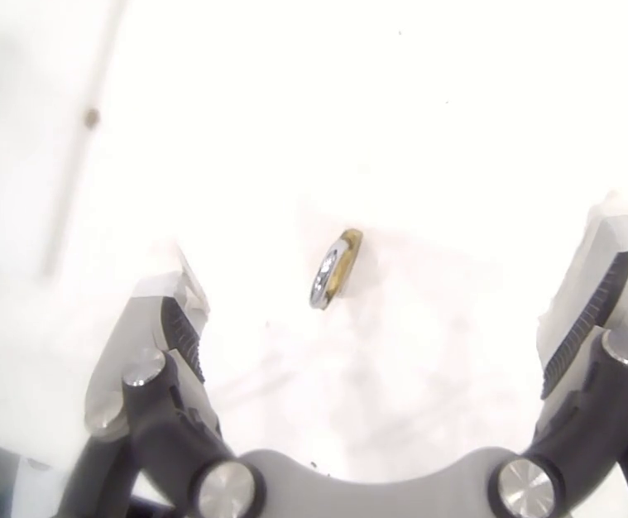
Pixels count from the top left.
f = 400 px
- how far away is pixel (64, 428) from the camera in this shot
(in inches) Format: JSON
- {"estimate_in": 12.1}
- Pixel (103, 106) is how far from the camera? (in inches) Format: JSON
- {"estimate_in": 10.8}
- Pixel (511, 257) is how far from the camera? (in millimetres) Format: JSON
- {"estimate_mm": 222}
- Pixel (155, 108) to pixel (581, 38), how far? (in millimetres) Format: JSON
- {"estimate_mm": 267}
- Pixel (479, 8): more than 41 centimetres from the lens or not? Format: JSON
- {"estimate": false}
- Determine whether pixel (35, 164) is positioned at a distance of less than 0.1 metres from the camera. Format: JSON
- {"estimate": false}
